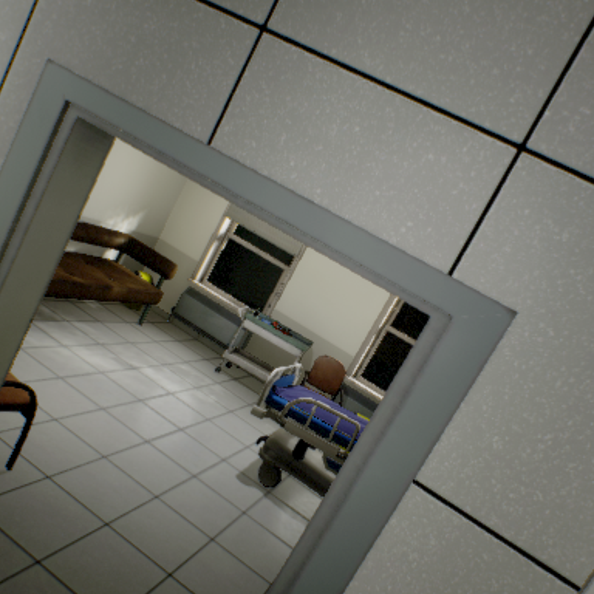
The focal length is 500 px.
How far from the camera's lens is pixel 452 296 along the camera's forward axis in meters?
1.42

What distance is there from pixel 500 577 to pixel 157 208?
6.82 m

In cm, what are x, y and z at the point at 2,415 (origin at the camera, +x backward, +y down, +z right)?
(-353, 84, -203)

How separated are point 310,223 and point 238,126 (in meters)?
0.43

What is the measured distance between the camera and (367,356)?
663cm

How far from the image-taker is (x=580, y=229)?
53.0 inches

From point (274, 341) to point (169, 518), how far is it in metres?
3.18

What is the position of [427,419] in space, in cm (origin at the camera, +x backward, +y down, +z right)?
(-142, 37, 39)

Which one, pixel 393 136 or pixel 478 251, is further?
pixel 393 136

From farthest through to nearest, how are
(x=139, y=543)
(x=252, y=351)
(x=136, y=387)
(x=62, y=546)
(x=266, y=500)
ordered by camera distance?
(x=252, y=351) > (x=136, y=387) > (x=266, y=500) > (x=139, y=543) > (x=62, y=546)

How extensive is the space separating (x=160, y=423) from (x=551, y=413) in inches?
149

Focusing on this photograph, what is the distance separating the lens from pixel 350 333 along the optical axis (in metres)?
6.63

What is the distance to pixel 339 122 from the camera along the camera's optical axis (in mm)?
1600

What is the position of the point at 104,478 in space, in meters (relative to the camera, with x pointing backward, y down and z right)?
(-3.38, 1.25, -1.30)

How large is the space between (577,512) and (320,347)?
216 inches

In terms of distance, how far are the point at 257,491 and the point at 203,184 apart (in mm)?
3183

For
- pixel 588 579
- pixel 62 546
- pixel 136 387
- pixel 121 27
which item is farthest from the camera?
pixel 136 387

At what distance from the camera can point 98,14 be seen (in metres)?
1.93

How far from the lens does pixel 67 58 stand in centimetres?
197

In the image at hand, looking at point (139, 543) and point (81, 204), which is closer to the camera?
point (81, 204)

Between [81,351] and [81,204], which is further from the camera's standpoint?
[81,351]

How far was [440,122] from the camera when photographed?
4.91 feet

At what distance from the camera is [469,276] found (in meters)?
1.44
